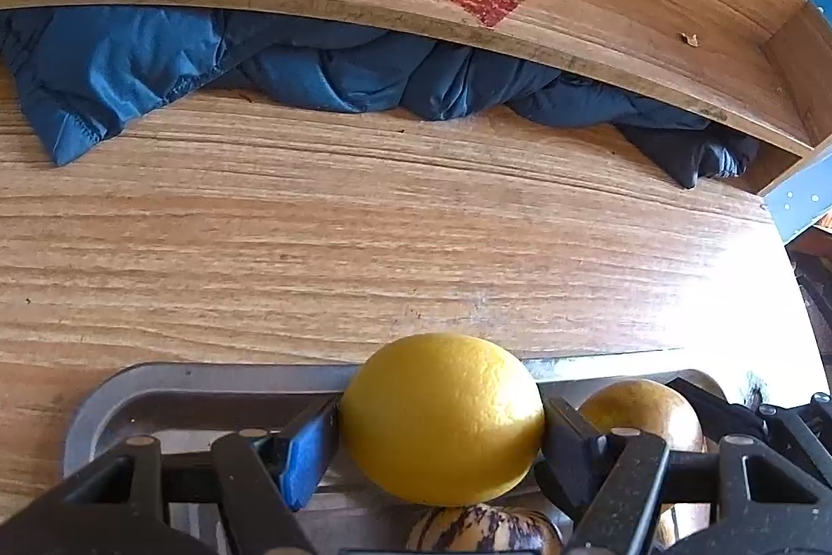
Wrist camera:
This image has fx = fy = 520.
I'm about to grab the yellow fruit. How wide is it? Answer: Approx. 0.055 metres
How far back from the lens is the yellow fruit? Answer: Approx. 0.124 metres
